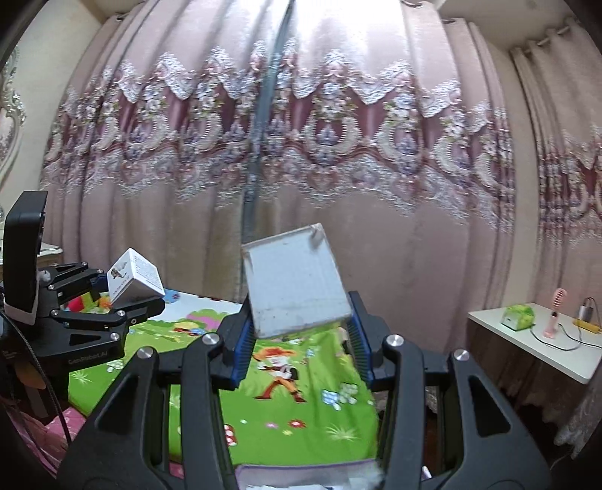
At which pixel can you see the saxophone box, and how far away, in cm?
(134, 277), 14.5 cm

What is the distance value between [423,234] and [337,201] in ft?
1.12

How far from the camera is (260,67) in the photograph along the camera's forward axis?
68.1cm

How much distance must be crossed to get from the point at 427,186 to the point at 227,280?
83.6 cm

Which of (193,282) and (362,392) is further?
(193,282)

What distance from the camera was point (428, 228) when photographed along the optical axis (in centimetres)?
76.1

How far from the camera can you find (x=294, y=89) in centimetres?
79.3

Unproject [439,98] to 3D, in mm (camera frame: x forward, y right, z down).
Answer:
(742, 577, -581)

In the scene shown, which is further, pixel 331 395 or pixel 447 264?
pixel 447 264

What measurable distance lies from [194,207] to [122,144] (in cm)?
49.5

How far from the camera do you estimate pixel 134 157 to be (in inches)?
26.83

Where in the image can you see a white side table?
[557,351]

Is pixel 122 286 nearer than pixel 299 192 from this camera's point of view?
Yes

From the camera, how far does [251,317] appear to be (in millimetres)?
94

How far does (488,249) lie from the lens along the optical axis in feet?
2.48

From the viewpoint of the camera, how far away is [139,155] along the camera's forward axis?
0.69 metres

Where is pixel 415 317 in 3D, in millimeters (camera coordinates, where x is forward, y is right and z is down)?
(777, 424, 319)

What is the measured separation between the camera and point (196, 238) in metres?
0.79

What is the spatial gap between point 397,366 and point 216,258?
0.80 m
